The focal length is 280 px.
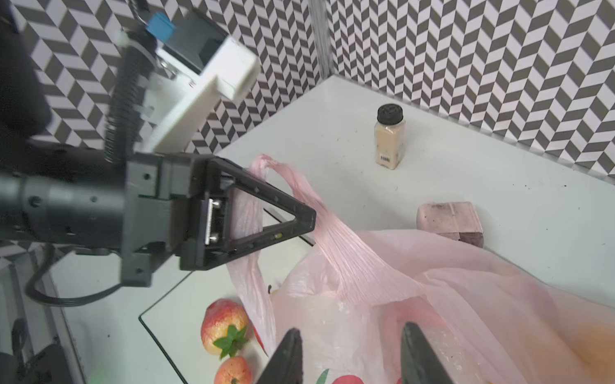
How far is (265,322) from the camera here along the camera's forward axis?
19.9cm

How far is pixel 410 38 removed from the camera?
531 millimetres

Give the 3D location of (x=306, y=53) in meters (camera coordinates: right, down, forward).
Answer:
(0.004, -0.367, 0.770)

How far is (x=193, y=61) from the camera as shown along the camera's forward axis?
0.547 ft

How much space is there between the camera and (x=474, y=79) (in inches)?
18.90

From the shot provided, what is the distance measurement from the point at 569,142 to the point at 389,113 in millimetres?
312

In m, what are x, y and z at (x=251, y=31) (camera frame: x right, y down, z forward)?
(-0.123, -0.349, 0.645)

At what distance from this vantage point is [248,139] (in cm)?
64.0

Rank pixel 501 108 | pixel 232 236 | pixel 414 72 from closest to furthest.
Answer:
pixel 232 236, pixel 501 108, pixel 414 72

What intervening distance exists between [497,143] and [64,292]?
767 mm

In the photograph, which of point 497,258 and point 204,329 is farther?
point 204,329

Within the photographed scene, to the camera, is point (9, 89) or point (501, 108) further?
point (501, 108)

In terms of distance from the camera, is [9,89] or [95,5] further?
[95,5]

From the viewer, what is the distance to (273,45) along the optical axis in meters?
0.697

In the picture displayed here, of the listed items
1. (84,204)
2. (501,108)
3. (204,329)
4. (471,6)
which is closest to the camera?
(84,204)

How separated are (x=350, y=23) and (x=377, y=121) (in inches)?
12.36

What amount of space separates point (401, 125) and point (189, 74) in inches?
14.42

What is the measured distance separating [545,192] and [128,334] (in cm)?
65.0

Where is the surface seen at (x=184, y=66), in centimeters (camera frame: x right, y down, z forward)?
(-7.0, -6.8, 16.7)

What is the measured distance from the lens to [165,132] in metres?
0.167

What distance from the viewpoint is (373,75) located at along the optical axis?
65.6cm

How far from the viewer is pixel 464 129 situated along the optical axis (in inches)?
20.83

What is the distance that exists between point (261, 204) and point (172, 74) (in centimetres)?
9.2
